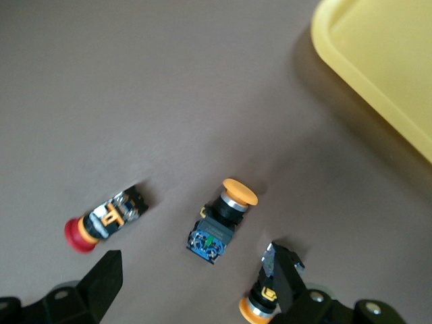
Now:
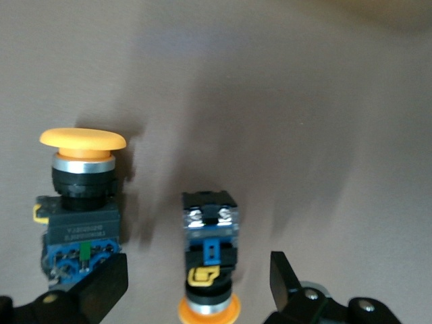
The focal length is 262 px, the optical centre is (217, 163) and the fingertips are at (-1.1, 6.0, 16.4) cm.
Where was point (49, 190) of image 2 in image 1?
[211, 202]
